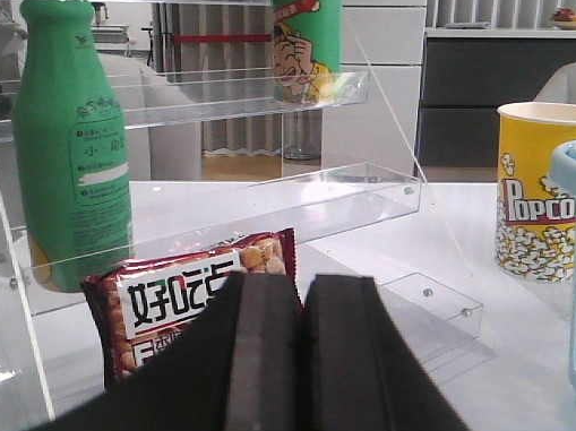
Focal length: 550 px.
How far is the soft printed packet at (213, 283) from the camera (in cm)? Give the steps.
Physical span ≈ 13.8 cm
Endpoints: (99, 331), (294, 250)
Span in the image = √((294 - 99)² + (331 - 250)²) = 211 px
Distance from the camera = focal length × physical span / span in the image = 550 × 13.8 / 211 = 36.0 cm
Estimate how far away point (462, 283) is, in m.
0.60
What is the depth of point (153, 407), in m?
0.07
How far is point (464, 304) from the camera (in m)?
0.54
